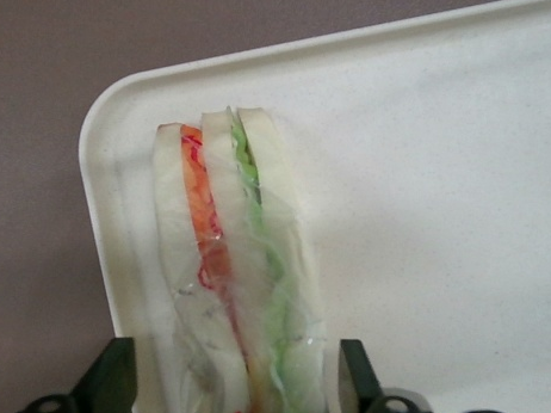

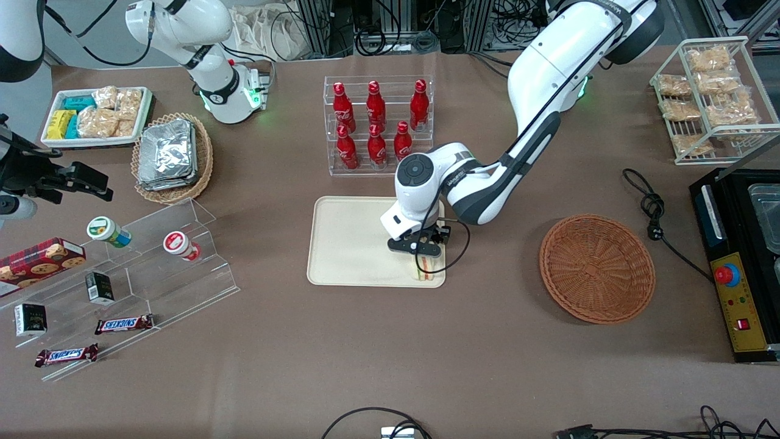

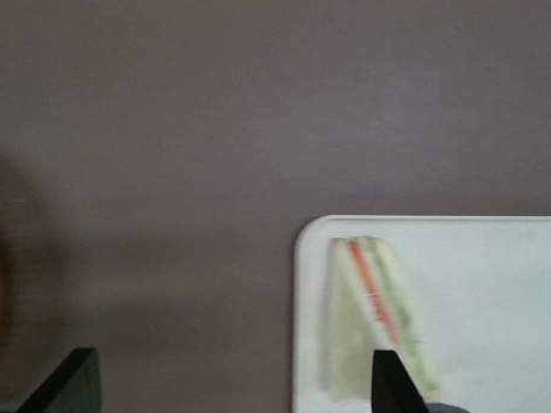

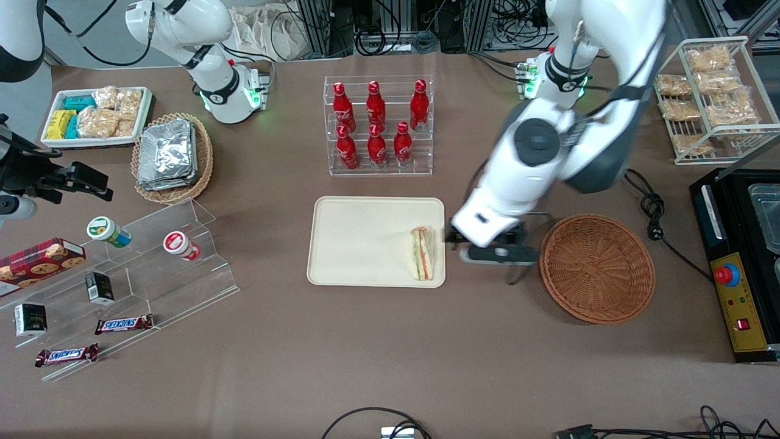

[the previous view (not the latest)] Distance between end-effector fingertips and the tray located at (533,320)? Around 396 mm
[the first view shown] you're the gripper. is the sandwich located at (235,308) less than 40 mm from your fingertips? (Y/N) Y
